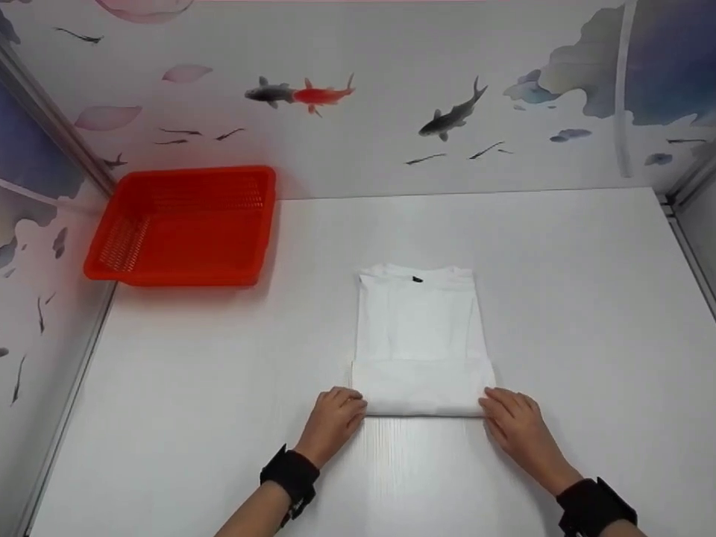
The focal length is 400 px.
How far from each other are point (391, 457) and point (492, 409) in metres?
0.170

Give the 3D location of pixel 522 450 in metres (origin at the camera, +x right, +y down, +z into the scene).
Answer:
(0.220, 0.245, 0.556)

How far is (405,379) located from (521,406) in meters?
0.174

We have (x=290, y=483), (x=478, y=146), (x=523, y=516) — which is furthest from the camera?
(x=478, y=146)

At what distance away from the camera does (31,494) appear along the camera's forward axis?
2.146 ft

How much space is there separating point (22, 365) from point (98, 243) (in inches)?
9.75

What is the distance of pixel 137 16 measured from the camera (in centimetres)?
54.8

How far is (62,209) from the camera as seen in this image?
72.9 cm

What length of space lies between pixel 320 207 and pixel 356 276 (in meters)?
0.192

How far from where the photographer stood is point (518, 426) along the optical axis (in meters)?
0.564

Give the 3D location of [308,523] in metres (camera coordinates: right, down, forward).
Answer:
(-0.073, 0.375, 0.578)

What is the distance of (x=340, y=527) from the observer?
57.3cm

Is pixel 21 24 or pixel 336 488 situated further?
pixel 21 24

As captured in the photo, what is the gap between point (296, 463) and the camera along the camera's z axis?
20.63 inches

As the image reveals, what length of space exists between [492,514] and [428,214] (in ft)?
1.757

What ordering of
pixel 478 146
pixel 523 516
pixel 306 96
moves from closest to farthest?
pixel 523 516 → pixel 306 96 → pixel 478 146

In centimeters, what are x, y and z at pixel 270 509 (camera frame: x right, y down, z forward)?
(-10.5, 28.6, 46.4)

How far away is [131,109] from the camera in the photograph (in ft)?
2.326

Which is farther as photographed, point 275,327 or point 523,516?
point 275,327

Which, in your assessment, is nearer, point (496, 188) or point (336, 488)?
point (336, 488)

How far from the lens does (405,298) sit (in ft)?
2.451

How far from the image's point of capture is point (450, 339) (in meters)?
0.706

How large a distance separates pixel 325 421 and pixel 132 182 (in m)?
0.632
